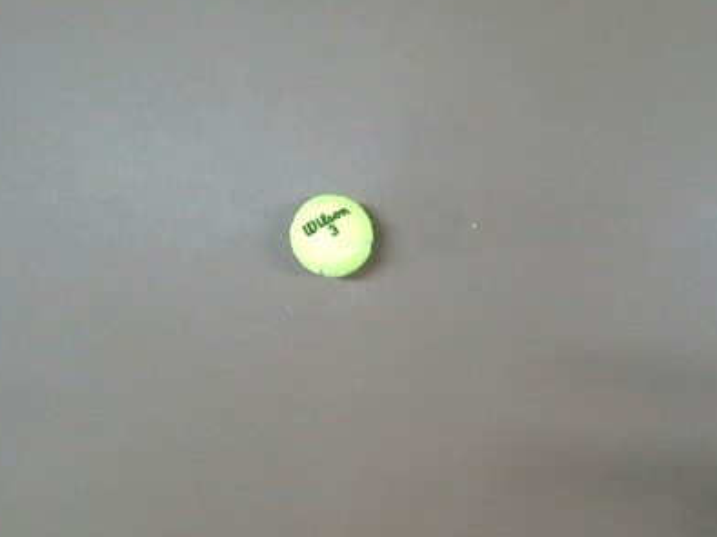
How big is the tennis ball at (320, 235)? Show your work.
Real size ~ 6.7 cm
Edges: (290, 235), (372, 235)
Size in the image = 372 - 290 = 82 px
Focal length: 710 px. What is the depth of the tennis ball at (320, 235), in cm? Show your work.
Depth = focal length * real size / size in the image = 710 * 6.7 / 82 = 58.0 cm
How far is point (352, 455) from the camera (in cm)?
65.3
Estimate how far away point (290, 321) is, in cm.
63.9
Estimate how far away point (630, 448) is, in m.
0.651
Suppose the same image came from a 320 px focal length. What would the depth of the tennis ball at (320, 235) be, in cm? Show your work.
Depth = focal length * real size / size in the image = 320 * 6.7 / 82 = 26.1 cm
